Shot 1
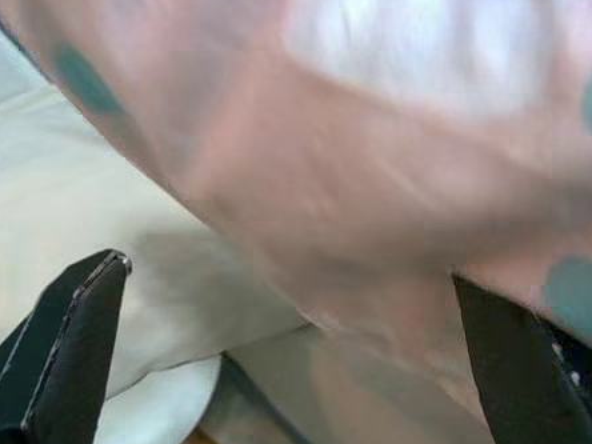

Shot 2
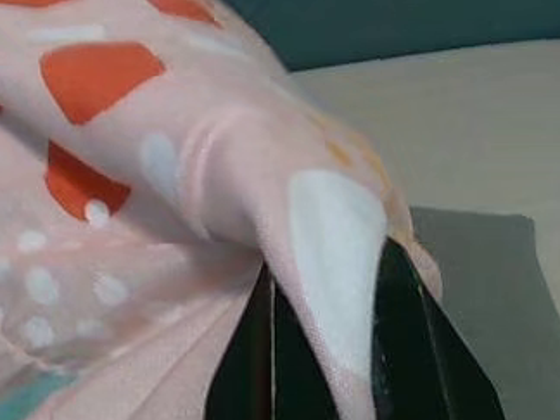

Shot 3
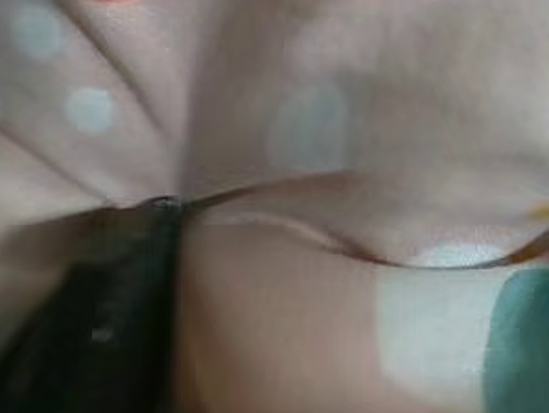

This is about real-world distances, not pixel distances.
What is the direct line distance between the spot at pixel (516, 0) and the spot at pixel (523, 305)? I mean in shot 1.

About 1.7 in

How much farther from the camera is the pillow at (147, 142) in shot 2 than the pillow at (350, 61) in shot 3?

1.7 in

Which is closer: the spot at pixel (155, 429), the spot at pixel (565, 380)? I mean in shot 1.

The spot at pixel (565, 380)

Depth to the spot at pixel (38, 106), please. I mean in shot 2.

About 5.5 in

